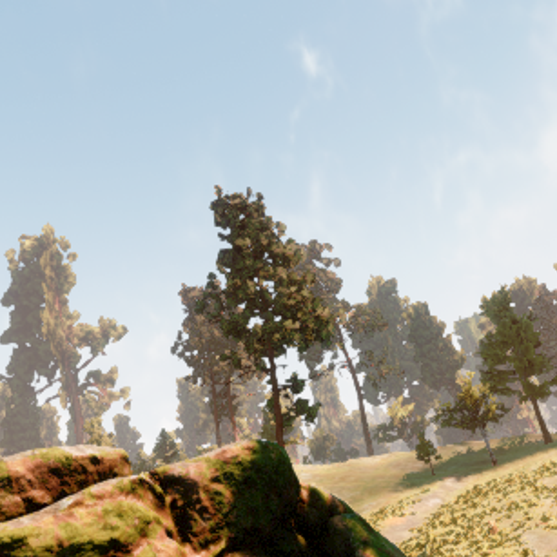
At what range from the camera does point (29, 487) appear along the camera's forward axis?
18.7ft

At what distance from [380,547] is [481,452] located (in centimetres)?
4783

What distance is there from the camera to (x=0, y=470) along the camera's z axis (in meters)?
5.69

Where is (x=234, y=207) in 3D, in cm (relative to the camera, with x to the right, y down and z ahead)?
(-282, -427, 4029)

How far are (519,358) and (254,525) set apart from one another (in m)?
44.2

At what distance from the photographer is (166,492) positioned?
6.07 metres

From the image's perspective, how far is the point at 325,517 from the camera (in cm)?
759

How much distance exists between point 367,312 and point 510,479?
45.7m

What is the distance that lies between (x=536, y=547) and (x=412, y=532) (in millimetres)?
8135

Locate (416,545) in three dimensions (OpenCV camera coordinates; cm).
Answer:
(737, 1422, 2860)

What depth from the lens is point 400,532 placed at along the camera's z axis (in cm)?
3115

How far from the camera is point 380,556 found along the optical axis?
678 centimetres

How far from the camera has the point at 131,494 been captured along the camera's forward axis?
17.9ft

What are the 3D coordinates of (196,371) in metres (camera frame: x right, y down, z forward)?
(-9.92, 11.82, 70.52)

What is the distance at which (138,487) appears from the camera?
5542mm

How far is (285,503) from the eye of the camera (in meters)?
6.88

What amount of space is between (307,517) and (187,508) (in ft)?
6.64
